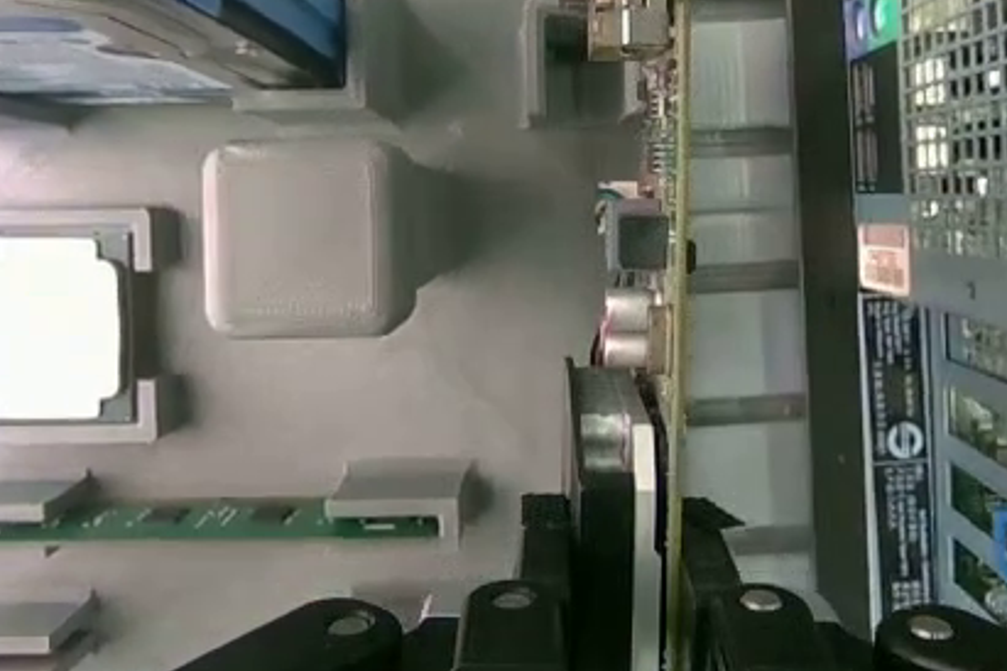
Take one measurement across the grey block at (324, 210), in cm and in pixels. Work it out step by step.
True span ≈ 2.9 cm
Edge pixels: (324, 138), (324, 336)
Span in pixels = 336 − 138 = 198 px
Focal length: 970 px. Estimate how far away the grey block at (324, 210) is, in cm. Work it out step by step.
Distance from the camera = focal length × true span / span in pixels = 970 × 2.9 / 198 = 14.2 cm
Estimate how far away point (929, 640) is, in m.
0.10
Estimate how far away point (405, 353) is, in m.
0.28
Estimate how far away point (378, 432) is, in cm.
28.4
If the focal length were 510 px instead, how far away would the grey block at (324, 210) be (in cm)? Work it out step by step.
Distance from the camera = focal length × true span / span in pixels = 510 × 2.9 / 198 = 7.5 cm
